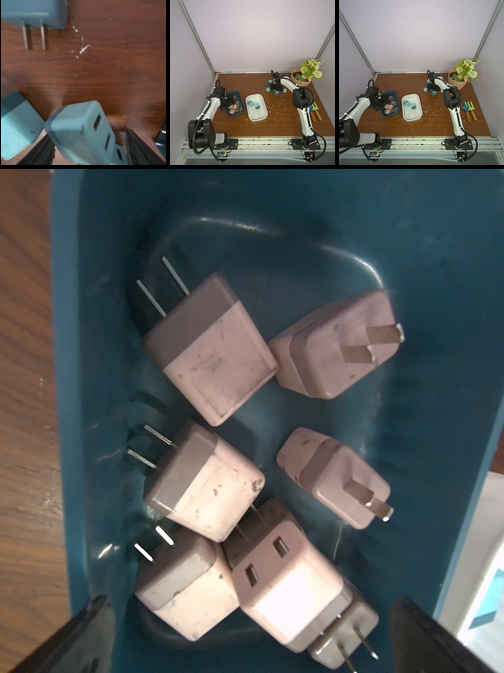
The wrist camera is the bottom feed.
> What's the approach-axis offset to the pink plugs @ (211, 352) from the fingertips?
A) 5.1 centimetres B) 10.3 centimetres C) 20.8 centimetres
A
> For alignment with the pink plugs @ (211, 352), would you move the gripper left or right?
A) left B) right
A
